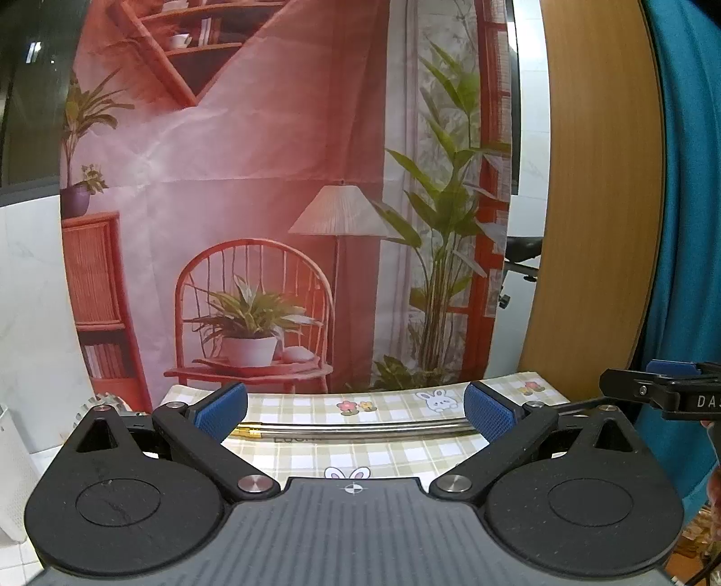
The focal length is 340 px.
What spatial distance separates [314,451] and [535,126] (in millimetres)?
1477

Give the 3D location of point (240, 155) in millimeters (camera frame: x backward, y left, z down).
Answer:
(-695, 265, -342)

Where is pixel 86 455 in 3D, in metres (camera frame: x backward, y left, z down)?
(-0.054, 0.064, 0.036)

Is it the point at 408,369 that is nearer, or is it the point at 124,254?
the point at 124,254

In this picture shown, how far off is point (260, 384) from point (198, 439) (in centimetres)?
85.6

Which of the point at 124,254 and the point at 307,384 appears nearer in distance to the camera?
the point at 124,254

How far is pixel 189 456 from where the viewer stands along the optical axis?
0.224 ft

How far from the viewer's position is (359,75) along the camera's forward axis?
0.69 m

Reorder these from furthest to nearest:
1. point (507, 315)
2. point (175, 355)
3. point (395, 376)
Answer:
point (507, 315) > point (395, 376) > point (175, 355)

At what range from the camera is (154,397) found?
32.11 inches

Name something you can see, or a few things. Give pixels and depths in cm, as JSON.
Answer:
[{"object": "long metal rod", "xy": [361, 429], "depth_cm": 57.7}, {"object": "printed backdrop", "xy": [289, 180], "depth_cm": 73.9}, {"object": "table", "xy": [397, 455], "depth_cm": 54.4}]

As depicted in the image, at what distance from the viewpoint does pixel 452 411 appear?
674 mm

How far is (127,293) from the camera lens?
2.372 feet

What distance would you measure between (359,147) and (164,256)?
54.3 centimetres

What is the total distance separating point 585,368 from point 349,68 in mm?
967

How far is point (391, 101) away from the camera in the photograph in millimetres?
724

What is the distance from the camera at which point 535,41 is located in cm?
102.2

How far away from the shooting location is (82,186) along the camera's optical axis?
60.6 cm
